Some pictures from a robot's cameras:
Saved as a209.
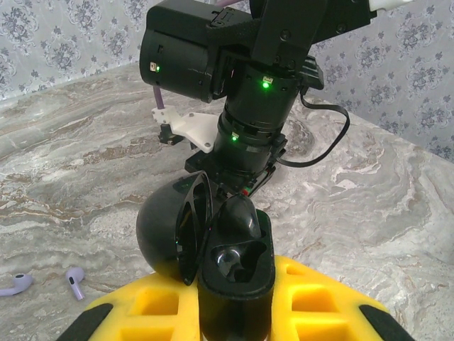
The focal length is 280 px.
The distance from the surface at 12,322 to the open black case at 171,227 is 279 millimeters.
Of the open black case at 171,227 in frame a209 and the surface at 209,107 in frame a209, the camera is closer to the open black case at 171,227 in frame a209.
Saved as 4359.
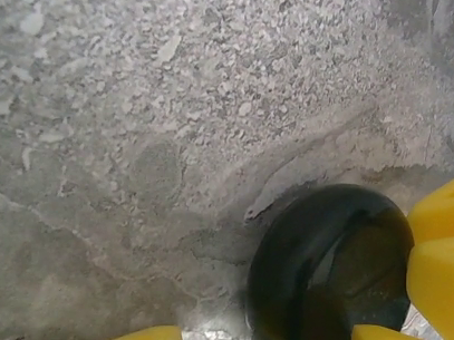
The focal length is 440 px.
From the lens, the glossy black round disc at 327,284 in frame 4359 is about 88 millimeters away.
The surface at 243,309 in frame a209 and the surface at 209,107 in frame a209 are 498 millimeters apart.
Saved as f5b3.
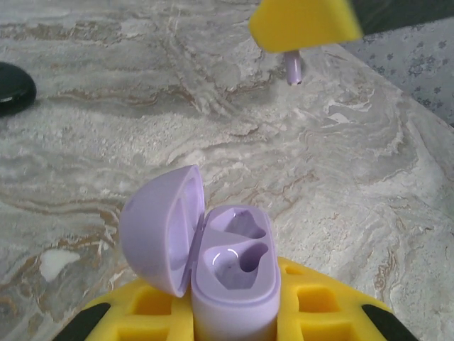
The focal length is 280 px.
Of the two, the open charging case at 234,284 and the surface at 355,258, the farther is the surface at 355,258.
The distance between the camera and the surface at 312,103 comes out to 386 millimeters.
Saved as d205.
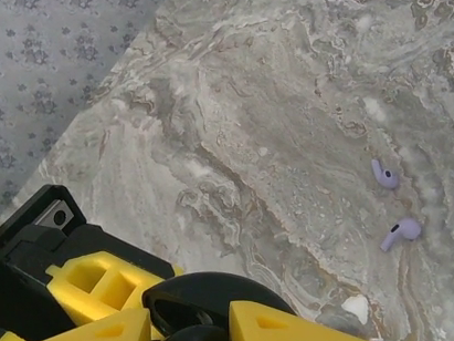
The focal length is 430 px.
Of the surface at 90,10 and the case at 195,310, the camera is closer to the case at 195,310.
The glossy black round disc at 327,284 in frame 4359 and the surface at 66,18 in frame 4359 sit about 68 millimeters from each other.
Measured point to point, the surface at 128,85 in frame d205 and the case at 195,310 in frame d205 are 582 millimeters apart.
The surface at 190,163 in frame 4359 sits 89 millimeters from the camera.
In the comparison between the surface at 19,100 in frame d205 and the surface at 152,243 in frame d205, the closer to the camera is the surface at 152,243 in frame d205.
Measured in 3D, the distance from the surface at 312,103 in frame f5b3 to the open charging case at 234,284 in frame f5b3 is 362 millimeters.
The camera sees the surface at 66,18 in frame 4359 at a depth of 73 millimeters.
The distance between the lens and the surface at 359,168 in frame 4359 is 117 millimeters.
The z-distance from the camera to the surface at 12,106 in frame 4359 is 71 millimeters.
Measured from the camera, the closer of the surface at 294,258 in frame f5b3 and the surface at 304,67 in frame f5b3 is the surface at 294,258 in frame f5b3.
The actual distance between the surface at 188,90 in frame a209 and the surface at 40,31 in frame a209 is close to 416 millimeters.
